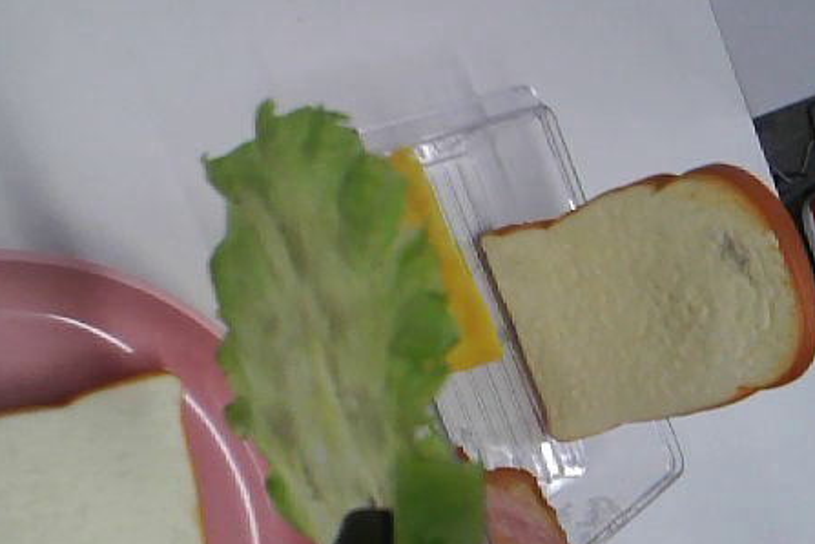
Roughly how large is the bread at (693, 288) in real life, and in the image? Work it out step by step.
Actual size ≈ 13.1 cm
Edge pixels: (521, 348), (804, 250)
Apparent size = √((804 - 521)² + (348 - 250)²) = 299 px
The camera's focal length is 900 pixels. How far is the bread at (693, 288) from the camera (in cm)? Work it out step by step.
Depth = focal length · actual size / apparent size = 900 · 13.1 / 299 = 39.4 cm
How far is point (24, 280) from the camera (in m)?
0.27
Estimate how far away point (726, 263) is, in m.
0.35
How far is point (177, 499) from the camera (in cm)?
28.6
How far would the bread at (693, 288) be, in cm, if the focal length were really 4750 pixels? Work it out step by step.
Depth = focal length · actual size / apparent size = 4750 · 13.1 / 299 = 208.1 cm
